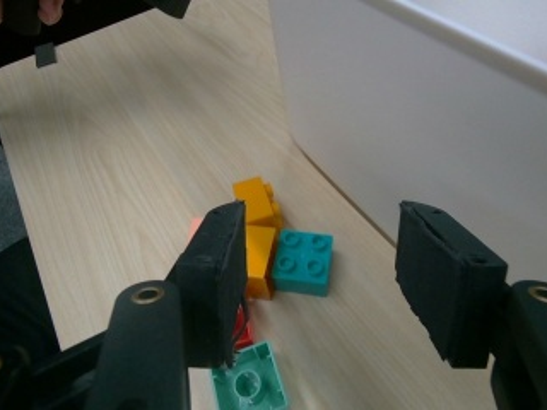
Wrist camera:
[request] is the teal brick at [301, 265] thinner than 1.7 centimetres across
True or false?
[reply] False.
